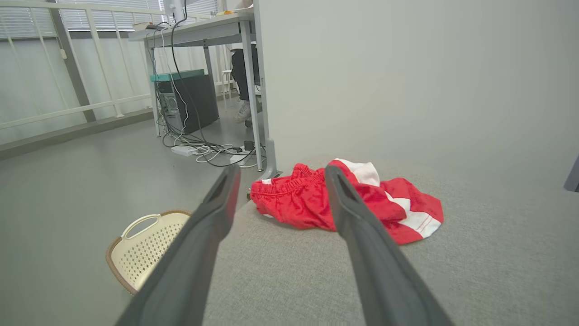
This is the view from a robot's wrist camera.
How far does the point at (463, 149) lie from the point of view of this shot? ~65.6 centimetres.
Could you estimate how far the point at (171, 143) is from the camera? ~178.2 centimetres.
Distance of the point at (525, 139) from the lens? ~56.8 centimetres.
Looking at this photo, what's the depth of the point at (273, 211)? ~31.9 centimetres.
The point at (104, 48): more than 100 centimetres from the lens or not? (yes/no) Yes.
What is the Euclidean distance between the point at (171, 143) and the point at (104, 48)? ~140.5 centimetres.
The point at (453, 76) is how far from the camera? ~60.1 centimetres.
